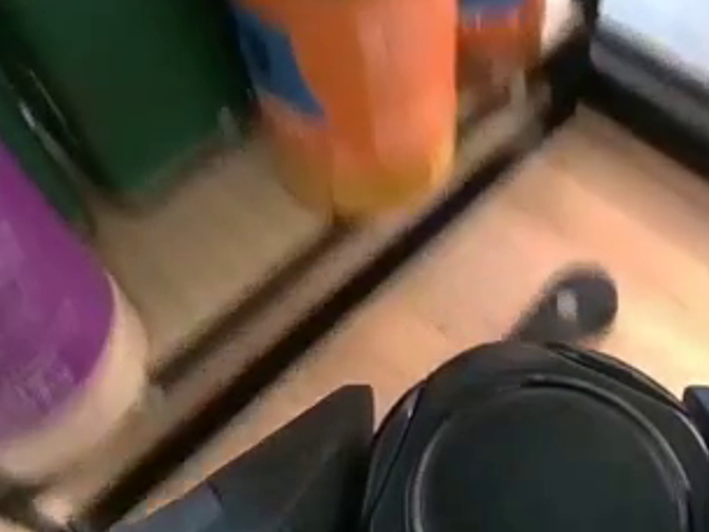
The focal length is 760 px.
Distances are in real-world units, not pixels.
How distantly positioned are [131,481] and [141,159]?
0.269 ft

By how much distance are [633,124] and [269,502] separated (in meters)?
0.214

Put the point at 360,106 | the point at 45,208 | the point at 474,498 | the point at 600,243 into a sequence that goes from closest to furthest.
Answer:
the point at 474,498
the point at 45,208
the point at 360,106
the point at 600,243

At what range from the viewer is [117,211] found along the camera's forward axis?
193mm

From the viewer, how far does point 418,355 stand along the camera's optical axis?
8.45 inches

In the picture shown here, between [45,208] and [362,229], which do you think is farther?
[362,229]

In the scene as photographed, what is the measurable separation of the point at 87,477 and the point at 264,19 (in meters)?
0.113

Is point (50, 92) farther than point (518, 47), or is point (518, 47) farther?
point (518, 47)

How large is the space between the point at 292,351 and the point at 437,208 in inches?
2.46

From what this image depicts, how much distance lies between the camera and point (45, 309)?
132 millimetres

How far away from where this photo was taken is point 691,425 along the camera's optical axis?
8.6 centimetres

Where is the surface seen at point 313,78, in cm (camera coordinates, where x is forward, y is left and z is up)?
(15.0, 0.7, 3.6)

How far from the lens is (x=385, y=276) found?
230 millimetres

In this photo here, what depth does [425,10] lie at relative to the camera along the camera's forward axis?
14.5cm

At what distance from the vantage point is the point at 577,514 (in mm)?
81

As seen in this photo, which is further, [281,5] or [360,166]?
[360,166]

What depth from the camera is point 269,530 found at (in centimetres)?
6.6

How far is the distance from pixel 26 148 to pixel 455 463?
12.2 centimetres

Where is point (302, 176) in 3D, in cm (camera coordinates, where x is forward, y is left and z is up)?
(18.0, 1.1, 2.1)

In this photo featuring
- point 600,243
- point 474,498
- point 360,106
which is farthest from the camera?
point 600,243

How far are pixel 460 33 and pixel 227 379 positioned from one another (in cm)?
10.6

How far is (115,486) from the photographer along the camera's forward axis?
19.8 cm

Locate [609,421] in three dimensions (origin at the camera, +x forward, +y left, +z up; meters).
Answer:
(0.086, -0.030, -0.018)
